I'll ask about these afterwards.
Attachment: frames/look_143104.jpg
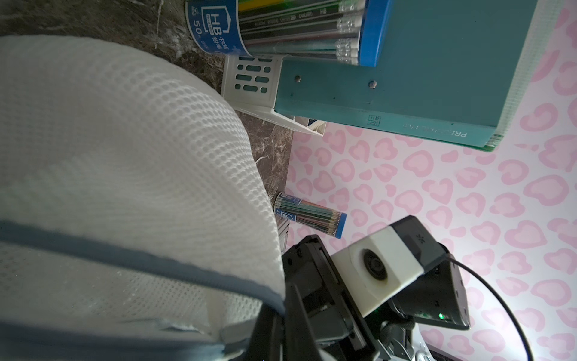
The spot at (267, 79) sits 26.6 centimetres from the camera.
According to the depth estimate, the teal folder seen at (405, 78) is 20.1 centimetres from the camera.
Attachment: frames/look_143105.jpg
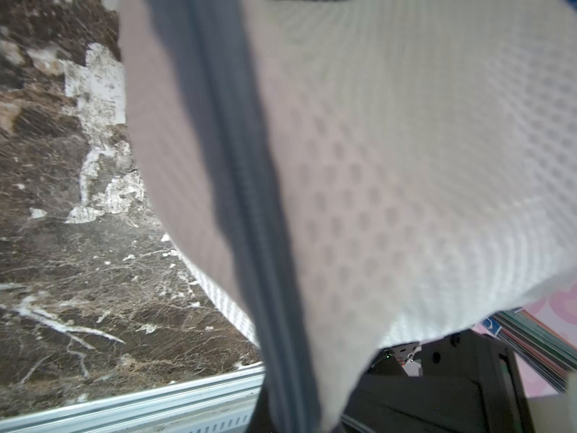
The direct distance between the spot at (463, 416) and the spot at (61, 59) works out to 24.8 centimetres.
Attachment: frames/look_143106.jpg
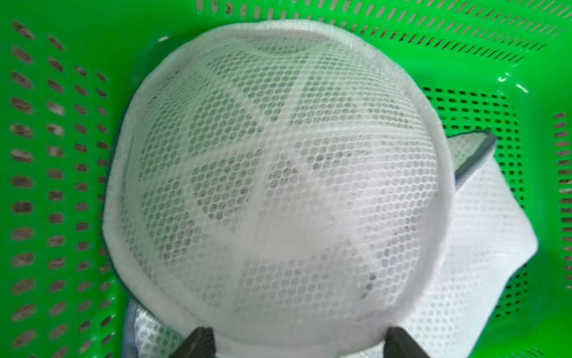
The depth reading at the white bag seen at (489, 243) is 11.9 centimetres.
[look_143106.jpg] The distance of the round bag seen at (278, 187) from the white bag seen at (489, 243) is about 10.9 centimetres.
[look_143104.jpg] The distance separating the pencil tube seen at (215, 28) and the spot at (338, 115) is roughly 15.6 centimetres.
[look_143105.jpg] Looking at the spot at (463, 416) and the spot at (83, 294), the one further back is the spot at (83, 294).
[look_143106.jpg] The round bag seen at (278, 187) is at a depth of 9.4 centimetres.
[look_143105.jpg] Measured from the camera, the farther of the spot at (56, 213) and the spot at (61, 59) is the spot at (56, 213).
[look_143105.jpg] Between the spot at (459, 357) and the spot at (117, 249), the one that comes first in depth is the spot at (459, 357).
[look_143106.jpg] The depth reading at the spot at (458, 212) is 11.6 centimetres.
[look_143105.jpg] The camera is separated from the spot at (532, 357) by 36.8 centimetres.
